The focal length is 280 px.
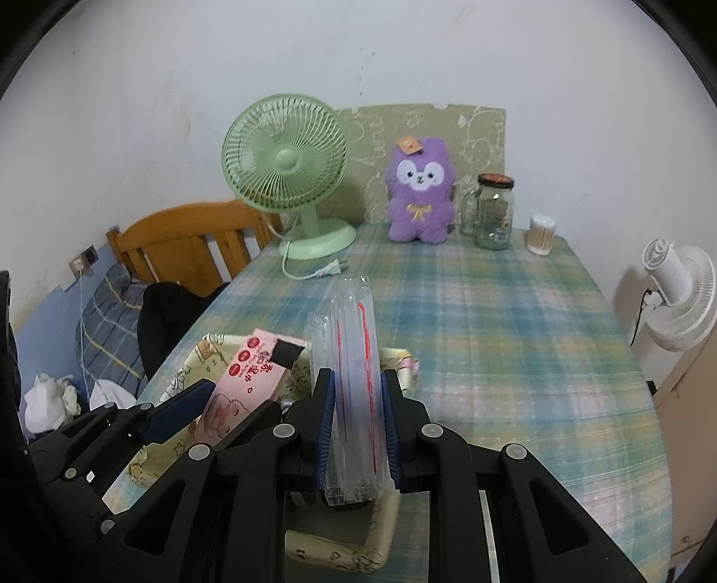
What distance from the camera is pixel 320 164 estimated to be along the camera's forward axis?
0.411 metres

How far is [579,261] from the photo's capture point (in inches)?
16.89

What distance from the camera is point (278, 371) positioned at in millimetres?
145

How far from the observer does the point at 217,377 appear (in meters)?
0.244

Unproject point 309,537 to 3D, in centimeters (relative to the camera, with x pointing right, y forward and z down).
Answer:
(-2.7, 11.7, 13.1)

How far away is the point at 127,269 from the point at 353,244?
111.7 centimetres

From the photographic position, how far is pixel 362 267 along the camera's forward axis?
0.489 m

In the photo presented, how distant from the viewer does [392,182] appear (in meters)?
0.506

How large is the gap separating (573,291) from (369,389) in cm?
44.4

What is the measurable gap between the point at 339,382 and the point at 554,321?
13.85 inches

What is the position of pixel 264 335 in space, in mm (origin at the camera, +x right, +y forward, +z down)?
(-57, 164, 16)

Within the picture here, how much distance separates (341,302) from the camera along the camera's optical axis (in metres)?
0.136

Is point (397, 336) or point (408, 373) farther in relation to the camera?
point (397, 336)

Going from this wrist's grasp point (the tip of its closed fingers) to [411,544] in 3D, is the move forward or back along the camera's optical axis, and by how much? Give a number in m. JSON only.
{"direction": "forward", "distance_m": 0.030}

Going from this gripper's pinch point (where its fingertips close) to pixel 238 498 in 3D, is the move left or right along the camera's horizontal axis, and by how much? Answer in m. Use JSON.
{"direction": "left", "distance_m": 0.029}

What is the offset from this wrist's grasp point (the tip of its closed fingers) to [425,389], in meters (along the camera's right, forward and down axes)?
(0.072, 0.150, 0.050)

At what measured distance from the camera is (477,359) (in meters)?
0.299

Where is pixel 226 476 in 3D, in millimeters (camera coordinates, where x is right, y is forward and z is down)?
(-38, 63, 48)

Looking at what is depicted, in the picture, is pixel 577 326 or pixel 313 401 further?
pixel 577 326

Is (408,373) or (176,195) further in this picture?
(176,195)

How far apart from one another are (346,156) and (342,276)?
8.36 inches

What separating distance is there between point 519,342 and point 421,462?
0.300 m

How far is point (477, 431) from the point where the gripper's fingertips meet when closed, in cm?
17.5

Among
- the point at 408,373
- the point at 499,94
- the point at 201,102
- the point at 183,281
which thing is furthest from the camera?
the point at 183,281

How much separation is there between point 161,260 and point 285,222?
0.609m

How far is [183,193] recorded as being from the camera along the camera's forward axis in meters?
0.687

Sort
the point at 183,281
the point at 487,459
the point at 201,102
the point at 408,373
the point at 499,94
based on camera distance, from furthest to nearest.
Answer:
the point at 183,281, the point at 201,102, the point at 499,94, the point at 408,373, the point at 487,459
